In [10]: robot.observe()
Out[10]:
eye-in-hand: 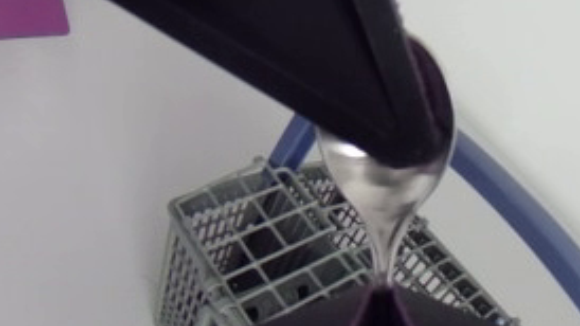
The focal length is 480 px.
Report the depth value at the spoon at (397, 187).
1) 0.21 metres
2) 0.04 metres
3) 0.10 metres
3) 0.10 metres
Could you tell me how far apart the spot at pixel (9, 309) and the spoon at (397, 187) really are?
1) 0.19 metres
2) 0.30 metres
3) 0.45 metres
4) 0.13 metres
2) 0.30 metres
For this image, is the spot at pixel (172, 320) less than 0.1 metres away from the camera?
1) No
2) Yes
1) No
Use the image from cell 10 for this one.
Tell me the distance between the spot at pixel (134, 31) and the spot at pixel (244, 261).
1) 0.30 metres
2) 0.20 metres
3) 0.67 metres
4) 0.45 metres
4) 0.45 metres
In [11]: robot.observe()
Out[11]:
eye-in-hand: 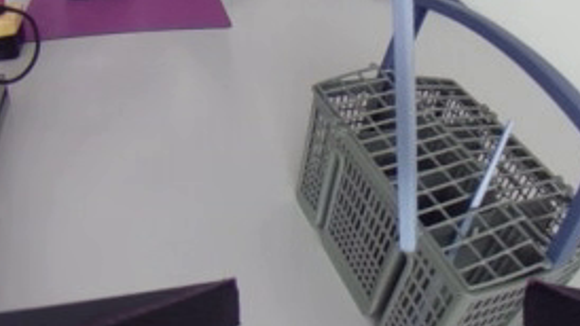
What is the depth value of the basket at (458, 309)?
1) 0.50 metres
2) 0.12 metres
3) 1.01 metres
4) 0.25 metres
4) 0.25 metres
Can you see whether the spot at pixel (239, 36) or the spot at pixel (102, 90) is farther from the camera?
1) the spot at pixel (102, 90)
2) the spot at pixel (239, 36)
2) the spot at pixel (239, 36)
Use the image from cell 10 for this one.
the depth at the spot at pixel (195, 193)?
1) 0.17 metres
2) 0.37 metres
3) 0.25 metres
3) 0.25 metres
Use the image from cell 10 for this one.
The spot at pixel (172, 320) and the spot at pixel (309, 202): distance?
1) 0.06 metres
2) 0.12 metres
2) 0.12 metres
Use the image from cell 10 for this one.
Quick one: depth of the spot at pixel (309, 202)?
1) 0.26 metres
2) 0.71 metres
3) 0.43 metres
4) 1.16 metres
1) 0.26 metres
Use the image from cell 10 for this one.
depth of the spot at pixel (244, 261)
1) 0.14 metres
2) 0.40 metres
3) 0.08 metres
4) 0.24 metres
4) 0.24 metres
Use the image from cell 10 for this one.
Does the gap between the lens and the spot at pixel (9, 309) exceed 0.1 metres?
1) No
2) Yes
2) Yes
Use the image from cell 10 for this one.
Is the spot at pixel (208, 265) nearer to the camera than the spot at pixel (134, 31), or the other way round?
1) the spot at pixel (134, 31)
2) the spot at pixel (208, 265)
2) the spot at pixel (208, 265)
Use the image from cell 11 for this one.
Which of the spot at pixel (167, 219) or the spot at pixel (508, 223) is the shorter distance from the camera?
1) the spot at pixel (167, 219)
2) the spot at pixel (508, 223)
2) the spot at pixel (508, 223)
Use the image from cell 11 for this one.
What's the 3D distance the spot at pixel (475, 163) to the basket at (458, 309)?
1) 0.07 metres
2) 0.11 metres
2) 0.11 metres
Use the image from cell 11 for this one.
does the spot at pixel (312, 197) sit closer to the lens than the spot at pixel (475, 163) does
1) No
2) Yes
1) No
